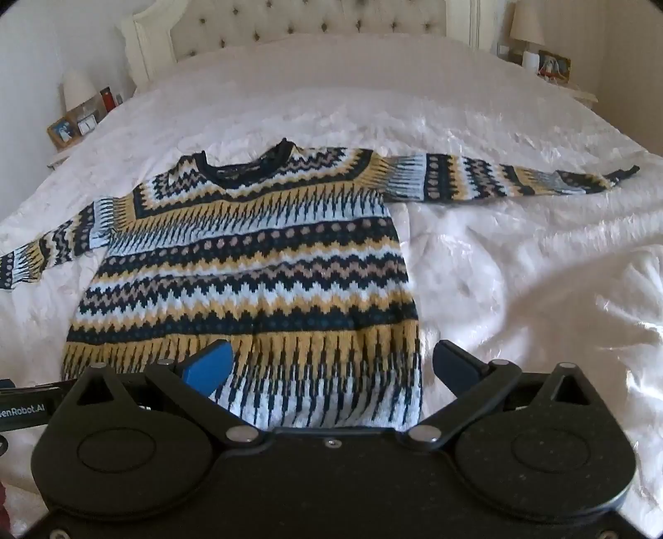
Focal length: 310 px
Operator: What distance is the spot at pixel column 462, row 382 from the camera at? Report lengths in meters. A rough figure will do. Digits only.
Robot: 0.10
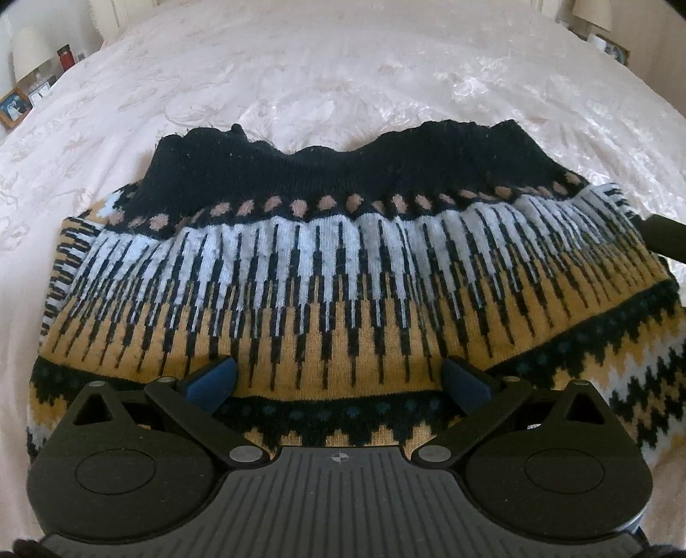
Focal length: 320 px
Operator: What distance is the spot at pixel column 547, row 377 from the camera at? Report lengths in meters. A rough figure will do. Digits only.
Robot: 0.12
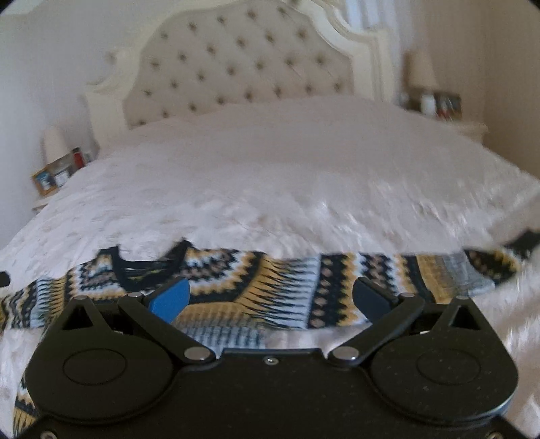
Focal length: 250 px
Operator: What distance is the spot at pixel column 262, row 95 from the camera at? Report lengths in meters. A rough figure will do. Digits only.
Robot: 1.15
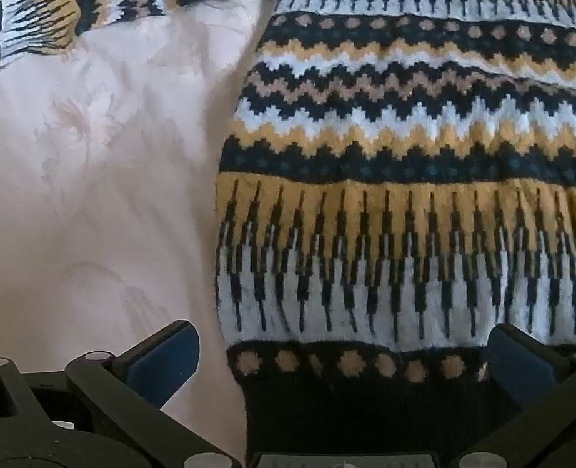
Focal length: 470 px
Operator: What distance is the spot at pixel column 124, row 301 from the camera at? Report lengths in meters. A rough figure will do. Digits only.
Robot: 0.26
